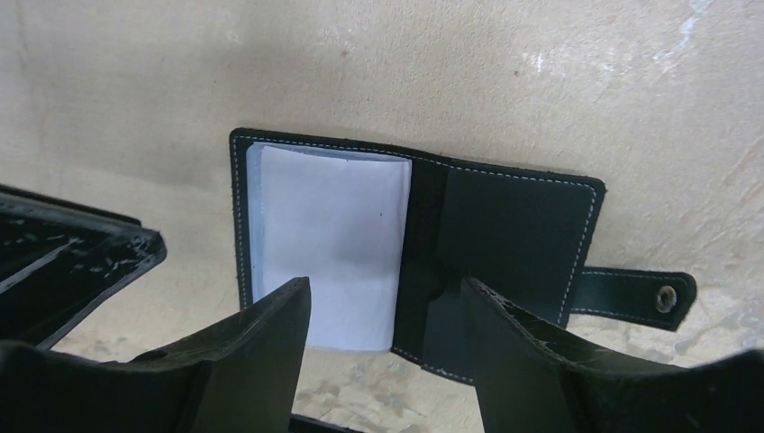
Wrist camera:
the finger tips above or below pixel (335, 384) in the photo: above
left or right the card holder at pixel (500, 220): right
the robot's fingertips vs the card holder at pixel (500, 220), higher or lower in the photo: lower
